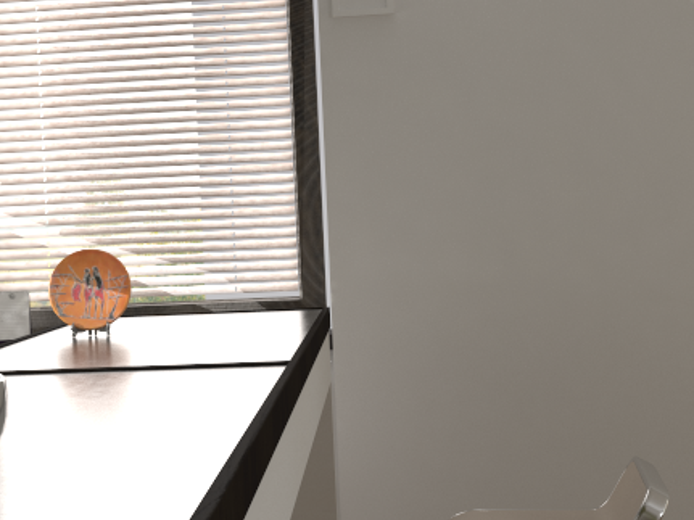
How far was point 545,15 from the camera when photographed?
14.0 feet

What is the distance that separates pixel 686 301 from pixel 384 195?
93 cm

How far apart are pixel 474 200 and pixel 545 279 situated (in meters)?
0.31

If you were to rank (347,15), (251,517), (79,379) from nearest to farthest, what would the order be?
(251,517)
(79,379)
(347,15)

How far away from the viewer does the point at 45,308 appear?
460 cm

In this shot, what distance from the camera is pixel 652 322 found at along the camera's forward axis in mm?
4279

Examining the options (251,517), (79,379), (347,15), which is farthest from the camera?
(347,15)

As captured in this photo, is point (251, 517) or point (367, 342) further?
point (367, 342)

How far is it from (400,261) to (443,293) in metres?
0.16

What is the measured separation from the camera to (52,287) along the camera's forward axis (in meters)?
3.11

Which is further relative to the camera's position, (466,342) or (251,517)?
(466,342)

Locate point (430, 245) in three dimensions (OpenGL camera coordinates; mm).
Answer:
(247, 43, -4290)

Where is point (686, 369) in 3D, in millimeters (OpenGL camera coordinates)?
(989, -321, -4282)

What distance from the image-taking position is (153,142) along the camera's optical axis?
4598 mm

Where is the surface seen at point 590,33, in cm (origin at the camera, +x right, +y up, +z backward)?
(71, 67, -426)

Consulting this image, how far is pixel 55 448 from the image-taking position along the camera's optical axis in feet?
4.90

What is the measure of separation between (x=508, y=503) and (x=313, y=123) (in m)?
1.32

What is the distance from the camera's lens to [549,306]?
4.28 m

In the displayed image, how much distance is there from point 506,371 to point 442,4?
1.10m

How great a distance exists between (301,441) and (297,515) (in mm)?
1450

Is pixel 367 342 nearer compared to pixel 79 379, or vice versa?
pixel 79 379

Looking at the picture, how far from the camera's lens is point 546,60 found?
427 centimetres

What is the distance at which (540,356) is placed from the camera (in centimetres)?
429
